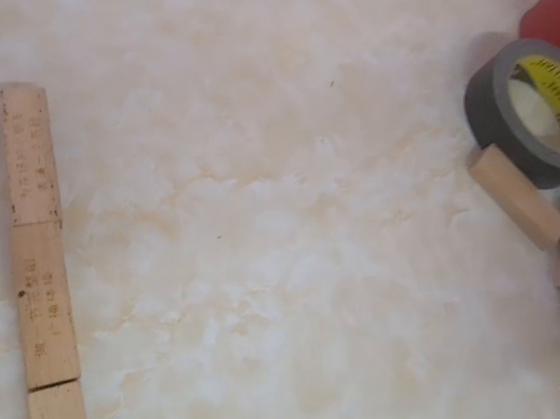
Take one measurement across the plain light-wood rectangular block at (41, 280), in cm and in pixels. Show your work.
Real size ≈ 7.2 cm
Edges: (34, 224), (54, 383)
Size in the image = √((54 - 34)² + (383 - 224)²) = 160 px
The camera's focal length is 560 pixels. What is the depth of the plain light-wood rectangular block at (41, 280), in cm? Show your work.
Distance = focal length × real size / size in the image = 560 × 7.2 / 160 = 25.2 cm
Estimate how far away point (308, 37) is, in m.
0.40
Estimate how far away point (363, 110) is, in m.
0.39
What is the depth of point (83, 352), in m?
0.28
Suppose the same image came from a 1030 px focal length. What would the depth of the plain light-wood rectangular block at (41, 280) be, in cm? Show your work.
Distance = focal length × real size / size in the image = 1030 × 7.2 / 160 = 46.4 cm
